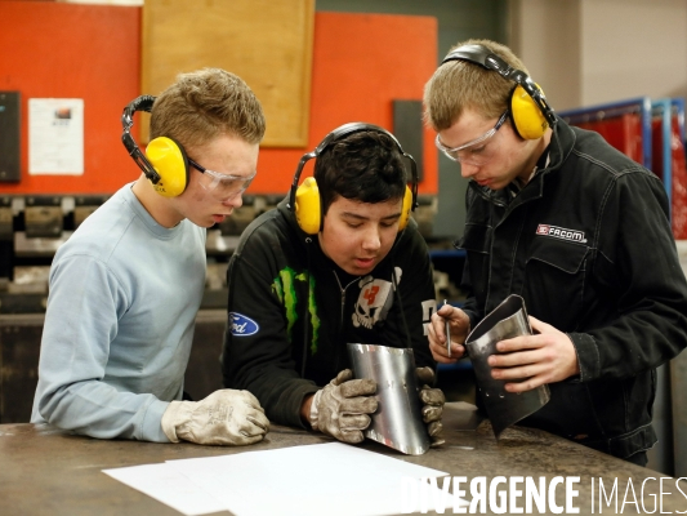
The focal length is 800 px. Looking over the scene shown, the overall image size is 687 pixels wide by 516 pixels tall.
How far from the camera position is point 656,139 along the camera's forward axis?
162 inches

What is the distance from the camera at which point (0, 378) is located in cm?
335

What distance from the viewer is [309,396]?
5.64ft

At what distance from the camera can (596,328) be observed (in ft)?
5.66

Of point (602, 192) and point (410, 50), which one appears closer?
point (602, 192)

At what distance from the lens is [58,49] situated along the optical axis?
3582mm

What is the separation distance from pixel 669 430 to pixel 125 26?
2860mm

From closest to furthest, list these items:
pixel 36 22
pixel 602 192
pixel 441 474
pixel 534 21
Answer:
1. pixel 441 474
2. pixel 602 192
3. pixel 36 22
4. pixel 534 21

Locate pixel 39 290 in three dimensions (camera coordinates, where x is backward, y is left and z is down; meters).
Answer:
(-3.56, 1.35, 0.15)

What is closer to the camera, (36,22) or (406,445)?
(406,445)

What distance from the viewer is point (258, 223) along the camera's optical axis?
195cm

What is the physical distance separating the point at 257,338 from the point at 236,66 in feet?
7.09

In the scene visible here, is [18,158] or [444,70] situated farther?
[18,158]

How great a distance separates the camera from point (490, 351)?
1.52m

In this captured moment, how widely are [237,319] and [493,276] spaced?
599mm

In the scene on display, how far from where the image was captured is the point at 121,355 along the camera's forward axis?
173 cm

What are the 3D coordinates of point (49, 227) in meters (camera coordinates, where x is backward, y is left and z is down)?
(-3.54, 1.30, -0.13)

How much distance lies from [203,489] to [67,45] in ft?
9.23

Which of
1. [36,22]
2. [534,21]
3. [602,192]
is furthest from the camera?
[534,21]

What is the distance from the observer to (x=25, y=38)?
3544 millimetres

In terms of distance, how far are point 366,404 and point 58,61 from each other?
2683mm

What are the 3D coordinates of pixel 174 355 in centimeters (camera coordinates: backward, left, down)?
(-182, 38, 22)

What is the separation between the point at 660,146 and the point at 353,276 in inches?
107
